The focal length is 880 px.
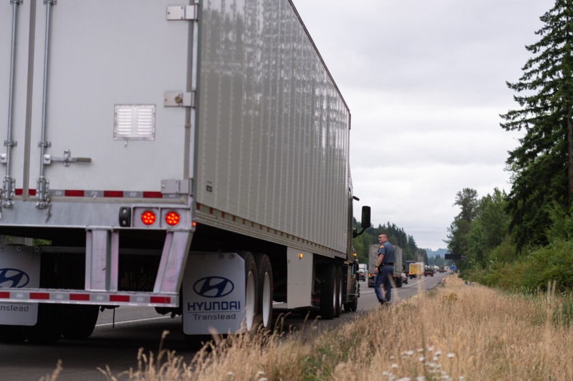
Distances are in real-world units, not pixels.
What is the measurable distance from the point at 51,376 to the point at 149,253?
184 centimetres

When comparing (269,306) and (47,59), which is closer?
(47,59)

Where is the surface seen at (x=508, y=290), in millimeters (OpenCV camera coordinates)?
(7576, 3428, 30253)

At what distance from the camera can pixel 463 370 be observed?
6.46 meters

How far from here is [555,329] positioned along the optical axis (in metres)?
11.2

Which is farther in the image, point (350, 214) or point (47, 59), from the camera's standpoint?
point (350, 214)

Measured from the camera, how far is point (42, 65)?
879cm

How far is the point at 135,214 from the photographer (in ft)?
27.7

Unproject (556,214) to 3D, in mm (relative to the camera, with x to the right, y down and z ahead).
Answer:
(13460, 1183, 44283)

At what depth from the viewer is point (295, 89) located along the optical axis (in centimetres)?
1357

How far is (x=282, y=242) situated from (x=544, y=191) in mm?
37522

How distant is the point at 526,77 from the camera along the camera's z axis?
50.3 metres

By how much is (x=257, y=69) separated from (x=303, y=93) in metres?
3.37

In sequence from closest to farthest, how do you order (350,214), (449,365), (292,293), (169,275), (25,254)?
(449,365), (169,275), (25,254), (292,293), (350,214)

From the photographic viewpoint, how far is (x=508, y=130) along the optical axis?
51006 mm

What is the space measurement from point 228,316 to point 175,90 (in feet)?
8.79

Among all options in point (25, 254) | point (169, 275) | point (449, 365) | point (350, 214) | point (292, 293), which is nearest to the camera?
point (449, 365)

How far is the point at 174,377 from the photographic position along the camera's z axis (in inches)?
234

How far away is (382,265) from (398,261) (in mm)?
48854

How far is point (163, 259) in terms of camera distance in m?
8.31

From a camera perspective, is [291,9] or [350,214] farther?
[350,214]

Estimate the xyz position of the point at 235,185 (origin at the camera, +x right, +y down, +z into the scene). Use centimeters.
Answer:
(-59, -6, 1016)

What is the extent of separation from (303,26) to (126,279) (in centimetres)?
590
